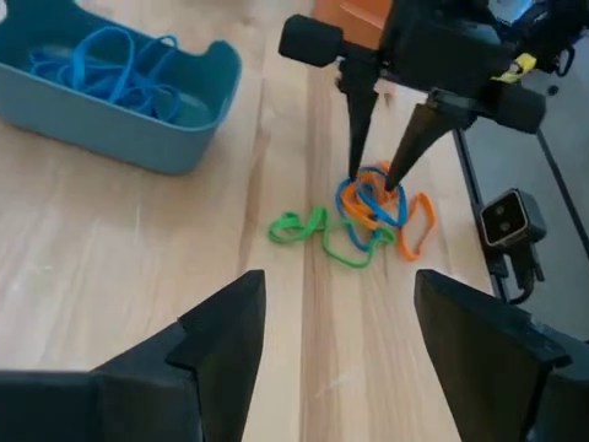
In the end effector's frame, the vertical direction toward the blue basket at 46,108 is up.
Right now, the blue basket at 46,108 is 8.7 inches from the gripper tips.
